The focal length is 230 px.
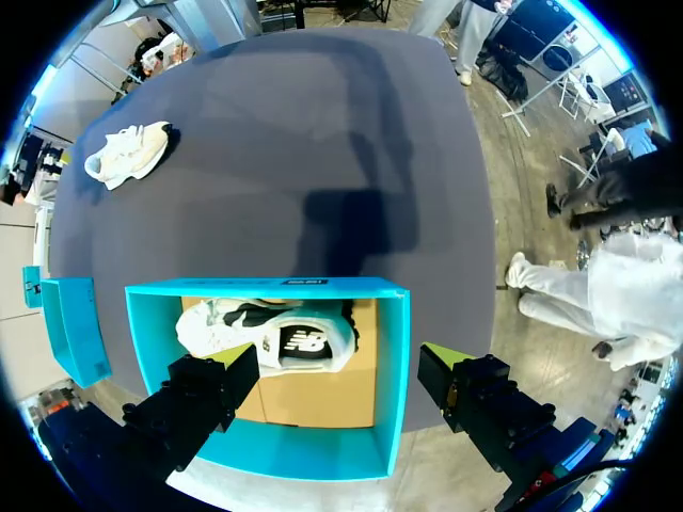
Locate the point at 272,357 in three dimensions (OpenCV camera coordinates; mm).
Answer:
(-80, 115, 241)

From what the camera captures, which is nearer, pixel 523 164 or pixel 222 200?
pixel 222 200

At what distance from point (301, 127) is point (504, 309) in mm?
1505

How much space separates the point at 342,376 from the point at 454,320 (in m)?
0.219

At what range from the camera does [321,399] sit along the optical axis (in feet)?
1.140

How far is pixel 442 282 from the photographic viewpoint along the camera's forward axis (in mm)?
355

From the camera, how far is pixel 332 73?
1.149ft

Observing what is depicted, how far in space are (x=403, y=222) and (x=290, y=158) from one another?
21.8 centimetres

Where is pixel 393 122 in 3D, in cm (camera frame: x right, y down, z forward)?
(9.8, -25.6, 35.3)

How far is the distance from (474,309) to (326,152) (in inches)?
15.20

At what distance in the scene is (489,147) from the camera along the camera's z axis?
114.1cm

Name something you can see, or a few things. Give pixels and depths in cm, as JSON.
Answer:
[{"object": "white boxed shoe", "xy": [267, 335], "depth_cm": 25.0}]

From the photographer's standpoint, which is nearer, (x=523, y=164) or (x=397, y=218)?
(x=397, y=218)

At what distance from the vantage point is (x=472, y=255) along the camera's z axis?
0.356 m

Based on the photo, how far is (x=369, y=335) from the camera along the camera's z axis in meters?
0.350

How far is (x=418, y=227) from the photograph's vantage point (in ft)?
1.161

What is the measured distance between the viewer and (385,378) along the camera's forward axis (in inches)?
11.08
